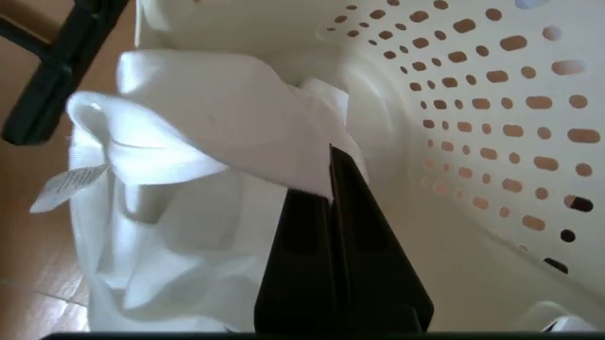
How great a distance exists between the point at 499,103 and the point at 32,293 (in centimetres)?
69.5

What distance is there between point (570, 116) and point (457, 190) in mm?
166

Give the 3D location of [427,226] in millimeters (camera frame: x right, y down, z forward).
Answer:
(178, 79, 429)

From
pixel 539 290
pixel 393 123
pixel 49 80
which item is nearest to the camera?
pixel 539 290

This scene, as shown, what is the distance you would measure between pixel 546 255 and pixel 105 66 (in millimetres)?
584

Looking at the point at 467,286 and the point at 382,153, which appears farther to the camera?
the point at 382,153

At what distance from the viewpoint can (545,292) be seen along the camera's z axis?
30.6 cm

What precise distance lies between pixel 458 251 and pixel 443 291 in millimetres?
57

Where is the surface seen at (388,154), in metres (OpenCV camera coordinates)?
(0.146, -0.025, 0.506)

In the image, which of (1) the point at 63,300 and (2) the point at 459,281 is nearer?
(2) the point at 459,281

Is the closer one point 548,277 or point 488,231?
point 548,277

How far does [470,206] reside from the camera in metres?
0.41

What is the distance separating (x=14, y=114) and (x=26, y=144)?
41mm

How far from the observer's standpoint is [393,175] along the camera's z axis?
506 millimetres

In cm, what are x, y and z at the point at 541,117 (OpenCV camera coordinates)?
(25.7, -5.6, 32.5)

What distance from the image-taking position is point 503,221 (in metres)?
0.37

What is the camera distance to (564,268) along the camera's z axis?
0.31m

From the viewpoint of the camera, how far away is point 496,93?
0.36 metres

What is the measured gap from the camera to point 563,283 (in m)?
0.30

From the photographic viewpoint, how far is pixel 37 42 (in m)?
0.38

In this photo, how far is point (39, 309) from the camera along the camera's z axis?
458mm

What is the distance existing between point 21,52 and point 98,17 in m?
0.12

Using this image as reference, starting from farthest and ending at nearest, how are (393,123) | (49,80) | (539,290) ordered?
(393,123)
(49,80)
(539,290)
